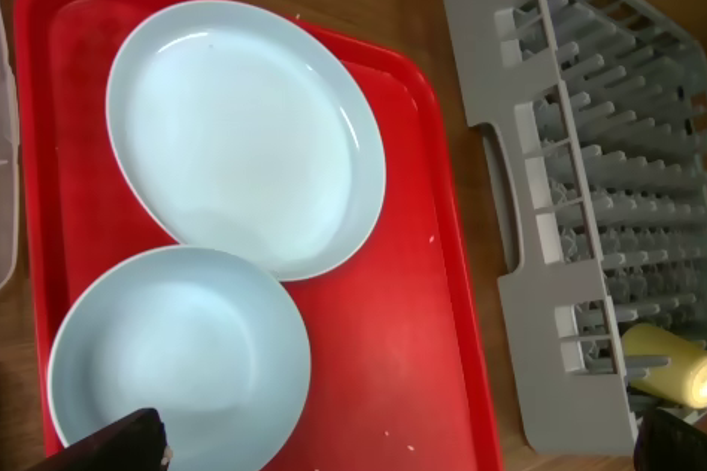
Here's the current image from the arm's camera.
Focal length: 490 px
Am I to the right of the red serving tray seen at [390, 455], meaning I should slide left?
yes

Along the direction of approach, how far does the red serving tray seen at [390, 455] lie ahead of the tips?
Approximately 178 millimetres.

